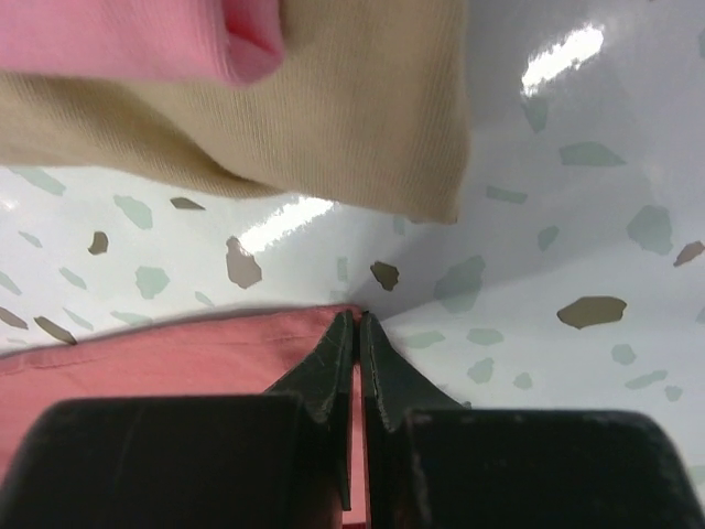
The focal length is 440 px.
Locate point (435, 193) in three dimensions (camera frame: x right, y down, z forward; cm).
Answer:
(1.3, -1.4, 7.7)

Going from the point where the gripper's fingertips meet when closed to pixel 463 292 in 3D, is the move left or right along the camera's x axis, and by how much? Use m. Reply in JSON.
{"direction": "right", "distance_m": 0.034}

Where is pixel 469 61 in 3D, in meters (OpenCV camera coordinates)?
(0.023, -0.045, 0.092)

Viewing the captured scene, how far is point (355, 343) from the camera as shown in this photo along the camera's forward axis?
12.6 centimetres

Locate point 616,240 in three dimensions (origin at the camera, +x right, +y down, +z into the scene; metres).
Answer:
(0.068, -0.008, 0.115)

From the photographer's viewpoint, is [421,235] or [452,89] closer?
[452,89]

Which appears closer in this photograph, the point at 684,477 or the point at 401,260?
the point at 684,477

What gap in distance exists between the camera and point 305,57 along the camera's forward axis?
0.200 feet

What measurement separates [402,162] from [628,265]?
0.277 ft

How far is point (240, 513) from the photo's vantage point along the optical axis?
29 millimetres

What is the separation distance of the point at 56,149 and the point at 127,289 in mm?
91

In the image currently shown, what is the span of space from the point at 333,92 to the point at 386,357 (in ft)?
0.201

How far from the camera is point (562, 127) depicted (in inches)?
3.86

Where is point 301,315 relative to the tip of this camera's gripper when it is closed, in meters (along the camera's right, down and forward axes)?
(-0.020, -0.002, 0.005)

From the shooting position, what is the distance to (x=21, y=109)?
0.075 m

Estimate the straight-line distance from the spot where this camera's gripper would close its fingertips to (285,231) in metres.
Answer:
0.041

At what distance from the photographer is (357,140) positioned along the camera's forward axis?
2.76 inches

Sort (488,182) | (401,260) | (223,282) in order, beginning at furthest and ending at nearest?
(223,282) → (401,260) → (488,182)

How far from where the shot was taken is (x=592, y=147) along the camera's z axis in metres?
0.100

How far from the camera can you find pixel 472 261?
128 mm

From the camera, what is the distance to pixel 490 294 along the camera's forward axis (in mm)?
135

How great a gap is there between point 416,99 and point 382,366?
0.057 metres

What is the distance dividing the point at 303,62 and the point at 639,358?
0.466ft

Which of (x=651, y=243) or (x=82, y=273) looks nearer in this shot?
(x=651, y=243)

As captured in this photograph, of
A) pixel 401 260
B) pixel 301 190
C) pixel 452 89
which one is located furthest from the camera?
pixel 401 260

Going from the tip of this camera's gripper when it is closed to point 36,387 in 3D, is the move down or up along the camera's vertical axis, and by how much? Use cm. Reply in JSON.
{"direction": "down", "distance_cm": 4.4}

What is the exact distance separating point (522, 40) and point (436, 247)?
0.188 feet
